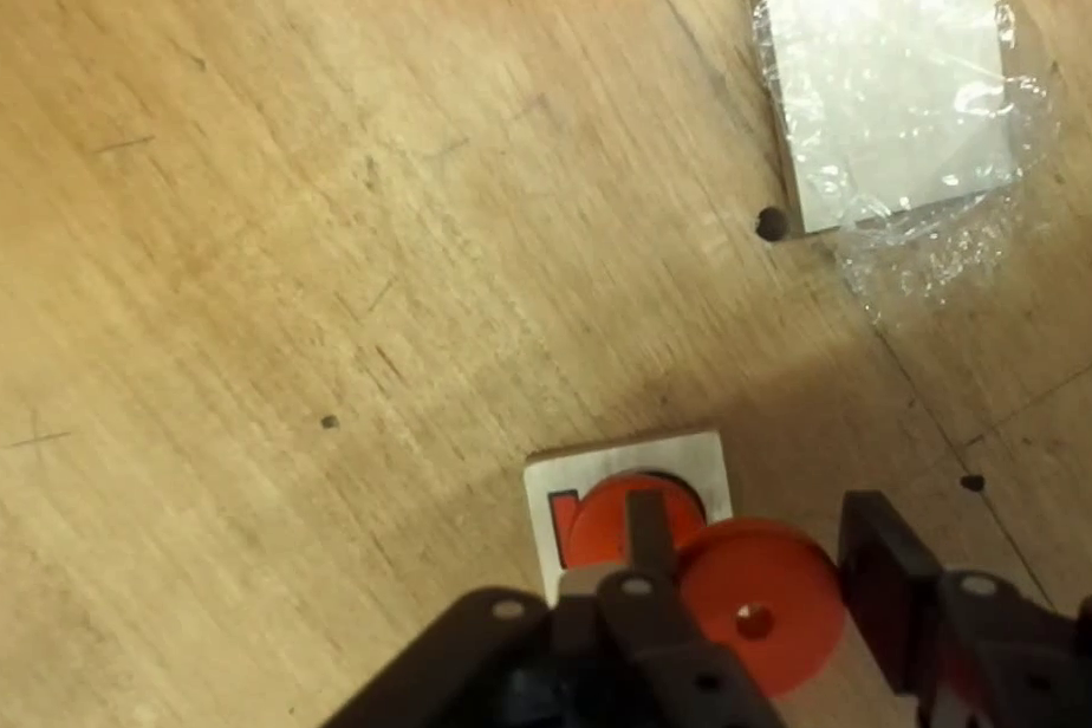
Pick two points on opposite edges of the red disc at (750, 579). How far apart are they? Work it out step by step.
Physical span ≈ 3.2 cm
Edges: (702, 532), (828, 656)
Span in the image = √((828 − 702)² + (656 − 532)²) = 177 px
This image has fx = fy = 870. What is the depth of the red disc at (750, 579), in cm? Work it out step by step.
Depth = focal length × physical span ÷ span in the image = 870 × 3.2 ÷ 177 = 15.7 cm
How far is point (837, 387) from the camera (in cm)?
23.7
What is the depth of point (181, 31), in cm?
22.8
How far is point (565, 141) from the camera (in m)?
0.230
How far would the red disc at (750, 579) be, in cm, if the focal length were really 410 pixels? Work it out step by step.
Depth = focal length × physical span ÷ span in the image = 410 × 3.2 ÷ 177 = 7.4 cm
